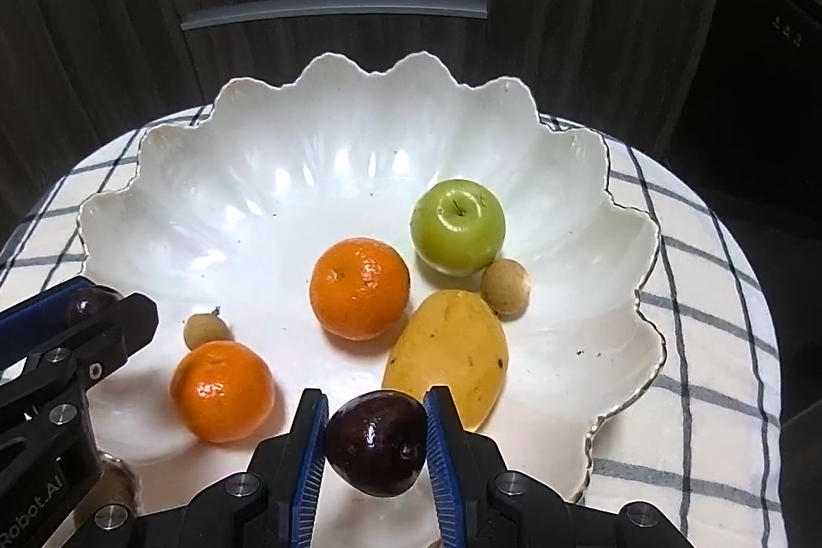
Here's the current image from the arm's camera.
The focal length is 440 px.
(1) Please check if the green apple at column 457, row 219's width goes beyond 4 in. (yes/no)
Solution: No.
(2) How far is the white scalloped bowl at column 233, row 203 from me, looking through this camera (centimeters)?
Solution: 26.6 cm.
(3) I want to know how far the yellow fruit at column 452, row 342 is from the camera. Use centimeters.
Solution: 17.4 cm.
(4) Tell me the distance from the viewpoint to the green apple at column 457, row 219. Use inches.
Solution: 8.0 in.
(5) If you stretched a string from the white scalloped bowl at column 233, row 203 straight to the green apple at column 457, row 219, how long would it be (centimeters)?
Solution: 14.4 cm.
